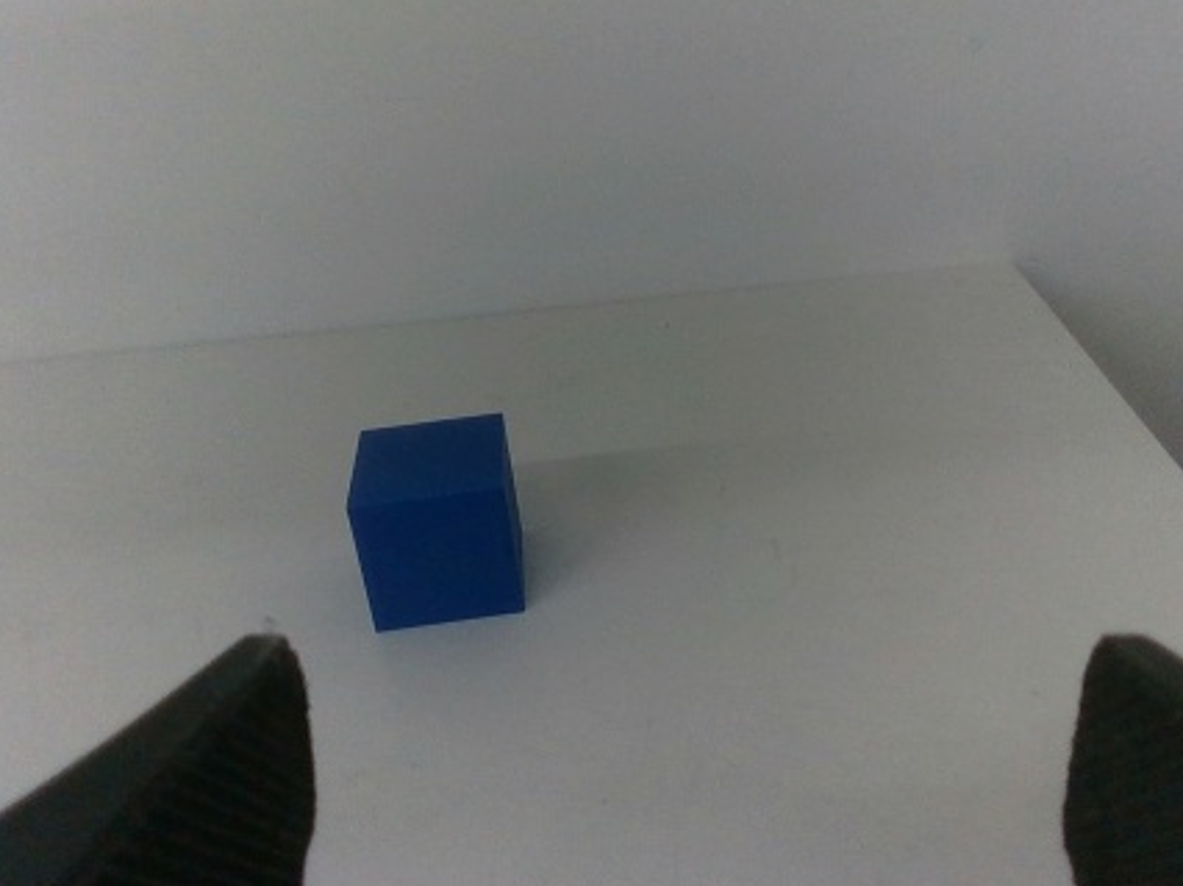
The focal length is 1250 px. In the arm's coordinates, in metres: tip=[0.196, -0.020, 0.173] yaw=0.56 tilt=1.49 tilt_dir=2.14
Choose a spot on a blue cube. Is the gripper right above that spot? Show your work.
Blue cube: pixel (437, 523)
Going straight down, the gripper lands: below the picture
Offset right in the picture ≈ -0.077 m
Offset up in the picture ≈ 0.248 m
Picture right, in the arm's axes = (cos(yaw), sin(yaw)) = (cos(0.56), sin(0.56)) = (0.847, 0.531)
Picture up, in the arm's axes = (-sin(yaw), cos(yaw)) = (-0.531, 0.847)
Move = offset right × picture right + offset up × picture up = -0.077 × (0.847, 0.531) + 0.248 × (-0.531, 0.847) = (-0.197, 0.169) m
Target = tip + move = (0.196, -0.020) + (-0.197, 0.169) = (-0.001, 0.149) m
Distance to move = √((-0.197)² + 0.169²) = 0.260 m
Lined up (within 0.02 m)? 0.260 ≥ 0.02, so no
